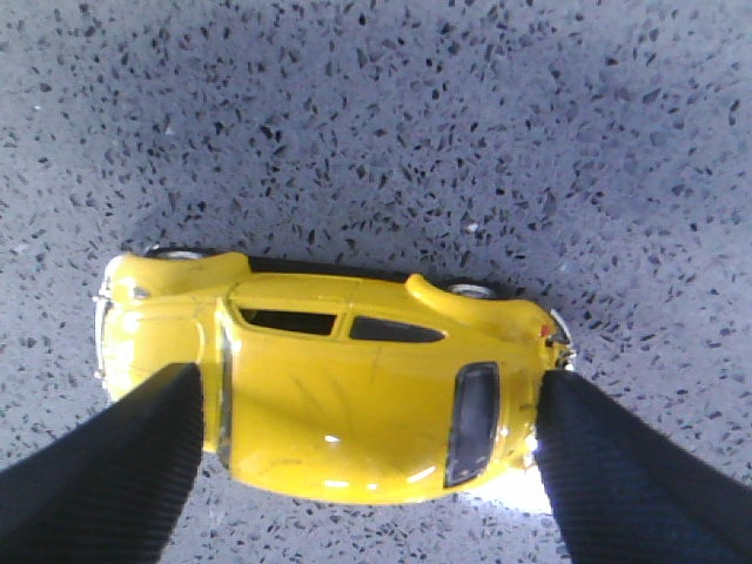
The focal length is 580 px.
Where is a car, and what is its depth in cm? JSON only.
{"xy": [358, 387], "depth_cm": 11.0}
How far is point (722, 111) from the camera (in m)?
0.125
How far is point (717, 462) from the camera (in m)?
0.143
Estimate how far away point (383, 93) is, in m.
0.133
